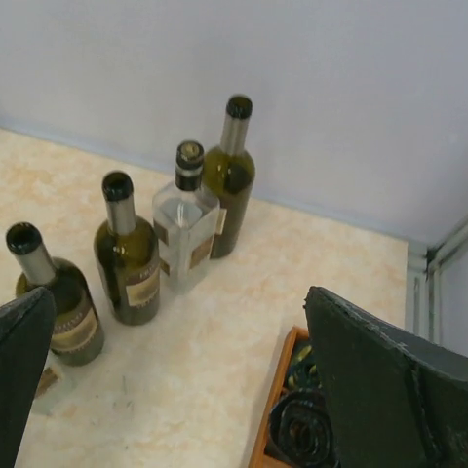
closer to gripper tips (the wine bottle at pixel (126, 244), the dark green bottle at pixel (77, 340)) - the wine bottle
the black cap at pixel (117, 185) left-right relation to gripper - left
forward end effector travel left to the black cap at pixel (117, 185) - 0.207 m
